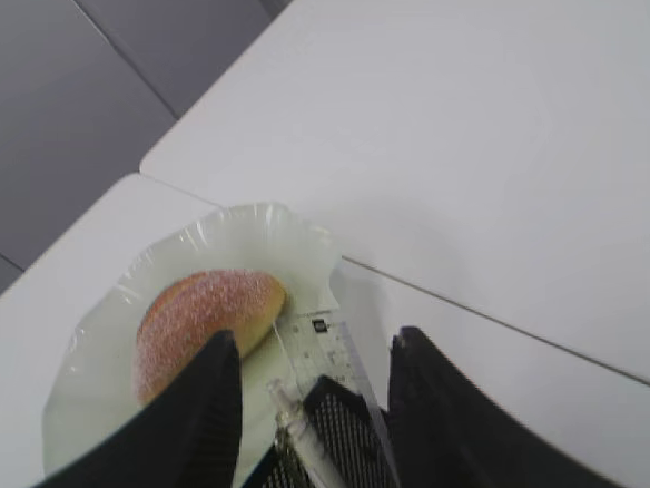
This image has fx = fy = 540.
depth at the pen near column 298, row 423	7.6 inches
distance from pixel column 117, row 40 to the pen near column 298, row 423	39.2 inches
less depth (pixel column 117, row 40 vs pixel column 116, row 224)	Pixel column 116, row 224
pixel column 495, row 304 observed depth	12.5 inches
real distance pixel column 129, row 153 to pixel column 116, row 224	20.9 inches
